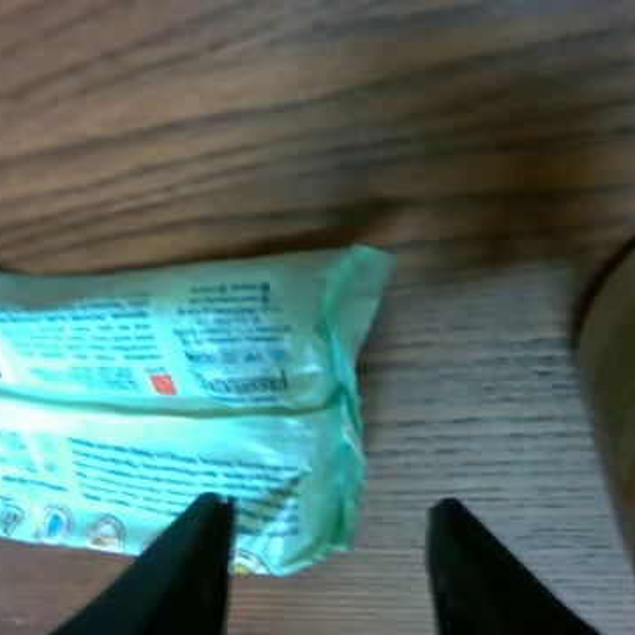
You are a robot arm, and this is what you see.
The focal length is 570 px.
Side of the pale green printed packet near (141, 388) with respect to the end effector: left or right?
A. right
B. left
B.
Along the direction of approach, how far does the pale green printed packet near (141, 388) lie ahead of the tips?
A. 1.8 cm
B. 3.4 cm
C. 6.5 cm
B.
